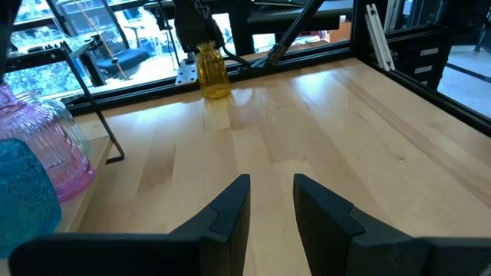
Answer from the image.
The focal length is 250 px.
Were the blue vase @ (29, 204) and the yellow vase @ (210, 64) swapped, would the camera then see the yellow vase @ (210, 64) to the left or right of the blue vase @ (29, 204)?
Left
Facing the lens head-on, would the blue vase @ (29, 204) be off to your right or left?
Right
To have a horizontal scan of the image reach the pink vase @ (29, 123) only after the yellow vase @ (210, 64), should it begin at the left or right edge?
Right
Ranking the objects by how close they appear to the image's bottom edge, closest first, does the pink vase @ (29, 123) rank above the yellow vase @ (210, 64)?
Yes
